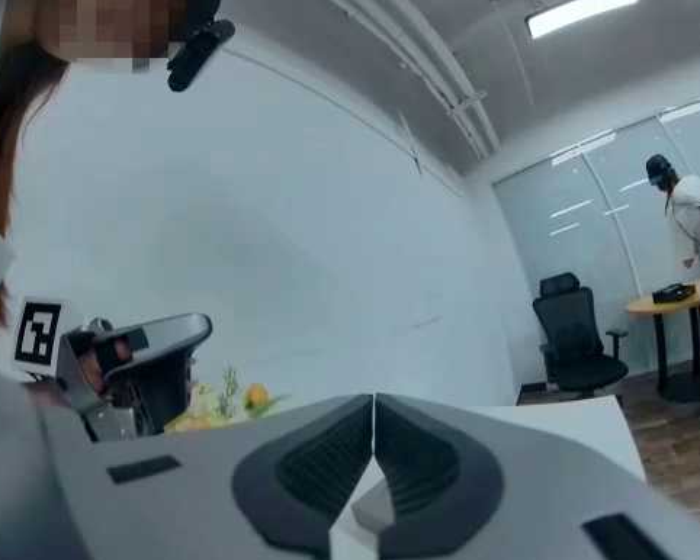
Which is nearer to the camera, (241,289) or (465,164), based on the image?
(241,289)

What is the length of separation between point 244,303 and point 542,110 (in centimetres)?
312.0

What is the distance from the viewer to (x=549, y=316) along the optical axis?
1306 mm

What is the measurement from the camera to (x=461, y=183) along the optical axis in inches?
83.46

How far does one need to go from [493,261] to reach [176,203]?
2459 mm

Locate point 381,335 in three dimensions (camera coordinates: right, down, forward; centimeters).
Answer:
(9.4, 17.1, 65.0)

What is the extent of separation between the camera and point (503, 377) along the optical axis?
133.7 centimetres

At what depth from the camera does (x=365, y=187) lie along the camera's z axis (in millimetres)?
845

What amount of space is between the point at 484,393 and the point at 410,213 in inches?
43.09

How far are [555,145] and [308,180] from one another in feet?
8.403

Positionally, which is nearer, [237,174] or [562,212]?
[237,174]

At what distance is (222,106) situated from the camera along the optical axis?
20.34 inches

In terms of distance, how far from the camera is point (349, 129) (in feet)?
2.993

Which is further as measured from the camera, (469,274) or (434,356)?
(469,274)

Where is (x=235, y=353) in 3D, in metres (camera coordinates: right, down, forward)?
(-0.220, 0.138, 0.388)

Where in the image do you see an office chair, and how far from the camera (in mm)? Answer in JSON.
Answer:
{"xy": [572, 332], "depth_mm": 1159}

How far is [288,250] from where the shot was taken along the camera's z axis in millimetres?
538

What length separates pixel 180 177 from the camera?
406mm
